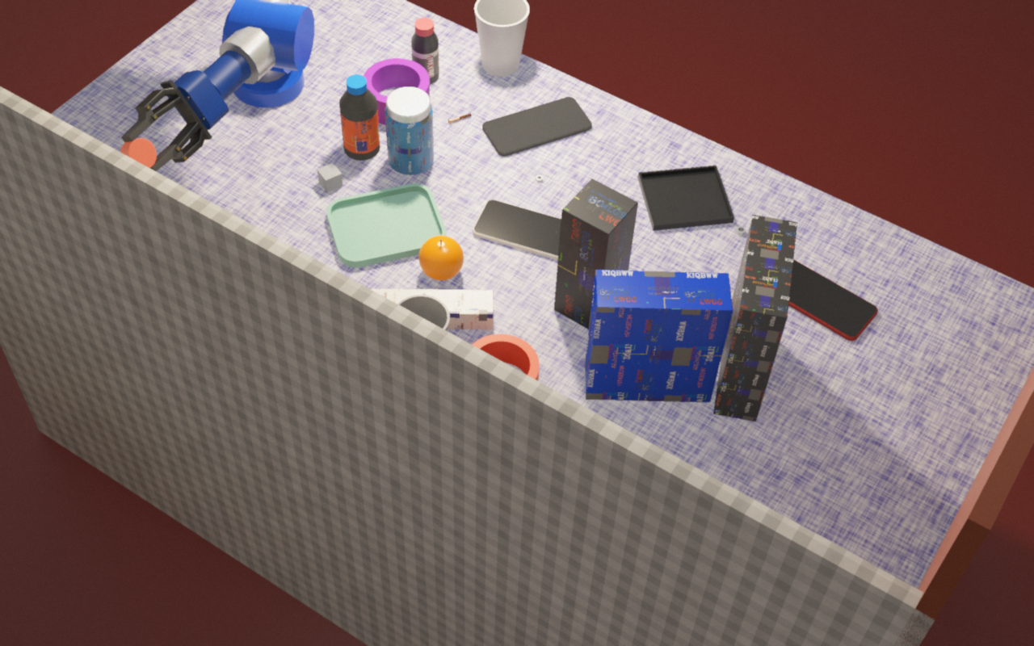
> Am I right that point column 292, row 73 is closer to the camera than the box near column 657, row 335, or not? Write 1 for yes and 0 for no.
0
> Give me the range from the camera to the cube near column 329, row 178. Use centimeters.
199
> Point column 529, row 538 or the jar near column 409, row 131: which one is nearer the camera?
point column 529, row 538
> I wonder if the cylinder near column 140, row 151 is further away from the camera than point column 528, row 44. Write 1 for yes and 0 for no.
0
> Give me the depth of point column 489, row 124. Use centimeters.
210
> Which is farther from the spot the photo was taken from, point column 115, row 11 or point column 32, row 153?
point column 115, row 11
